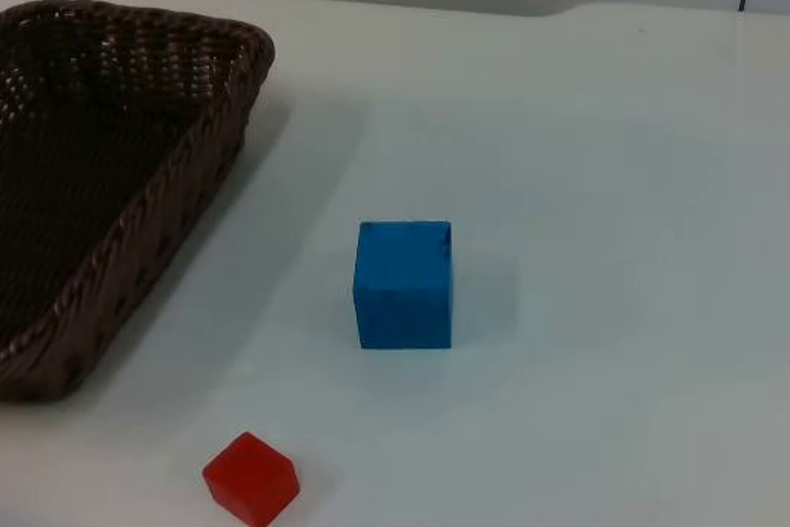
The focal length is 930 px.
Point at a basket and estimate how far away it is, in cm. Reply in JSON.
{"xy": [119, 106], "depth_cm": 63.0}
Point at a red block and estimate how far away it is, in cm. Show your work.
Location: (252, 483)
Endpoints: (223, 452), (281, 507)
Span in pixels = sqrt((281 - 223)**2 + (507 - 452)**2) = 80 px
Real span ~ 3.7 cm
Depth = focal length * real span / span in pixels = 930 * 3.7 / 80 = 43.0 cm
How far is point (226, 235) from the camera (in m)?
0.57
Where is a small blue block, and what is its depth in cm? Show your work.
Location: (403, 272)
Endpoints: (402, 222), (402, 348)
Span in pixels = 348 - 222 = 126 px
Real span ~ 6.8 cm
Depth = focal length * real span / span in pixels = 930 * 6.8 / 126 = 50.2 cm
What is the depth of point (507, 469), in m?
0.46
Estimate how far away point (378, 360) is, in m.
0.51
